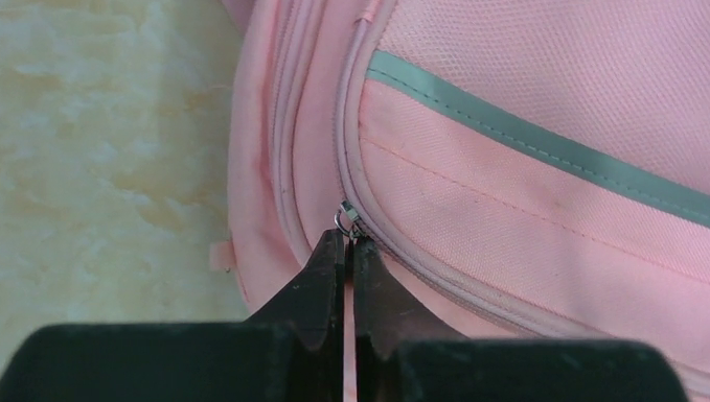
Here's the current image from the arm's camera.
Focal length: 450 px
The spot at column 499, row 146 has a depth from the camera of 15.2 centimeters.
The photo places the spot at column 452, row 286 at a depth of 14.4 centimeters.
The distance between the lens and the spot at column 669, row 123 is 15.8 centimeters.
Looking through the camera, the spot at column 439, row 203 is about 14.6 centimeters away.
